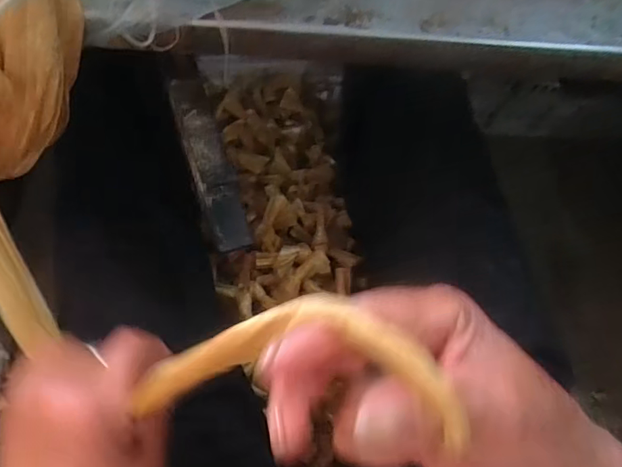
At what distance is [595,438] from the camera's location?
0.22m

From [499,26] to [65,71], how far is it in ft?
0.89

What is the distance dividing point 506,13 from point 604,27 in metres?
0.06

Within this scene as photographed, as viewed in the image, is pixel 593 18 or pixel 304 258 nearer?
pixel 593 18

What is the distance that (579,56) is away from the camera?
0.35 metres

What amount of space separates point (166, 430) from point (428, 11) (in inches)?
11.59

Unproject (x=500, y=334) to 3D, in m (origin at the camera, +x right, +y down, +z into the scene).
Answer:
(0.074, 0.042, 0.208)

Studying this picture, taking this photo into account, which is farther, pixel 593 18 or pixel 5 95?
pixel 593 18

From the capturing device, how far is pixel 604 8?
0.36m

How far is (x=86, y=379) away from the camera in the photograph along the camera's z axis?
243 millimetres

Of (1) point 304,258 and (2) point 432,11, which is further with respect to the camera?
(1) point 304,258

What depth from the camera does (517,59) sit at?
0.34 meters

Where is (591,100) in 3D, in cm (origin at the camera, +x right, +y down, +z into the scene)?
(42.7, -19.5, 87.2)

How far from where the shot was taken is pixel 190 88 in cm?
38.0

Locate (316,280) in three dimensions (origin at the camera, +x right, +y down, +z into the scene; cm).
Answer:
(0.3, 5.1, 52.2)

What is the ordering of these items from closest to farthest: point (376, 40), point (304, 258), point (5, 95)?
1. point (5, 95)
2. point (376, 40)
3. point (304, 258)

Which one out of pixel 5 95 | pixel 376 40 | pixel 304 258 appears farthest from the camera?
pixel 304 258

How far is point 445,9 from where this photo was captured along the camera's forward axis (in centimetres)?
34.5

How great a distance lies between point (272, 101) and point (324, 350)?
19.31 inches

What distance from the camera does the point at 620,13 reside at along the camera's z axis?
14.26 inches

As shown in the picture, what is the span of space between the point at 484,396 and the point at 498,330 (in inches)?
1.53

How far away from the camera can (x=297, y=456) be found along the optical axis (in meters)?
0.17

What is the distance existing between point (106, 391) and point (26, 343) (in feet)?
0.26
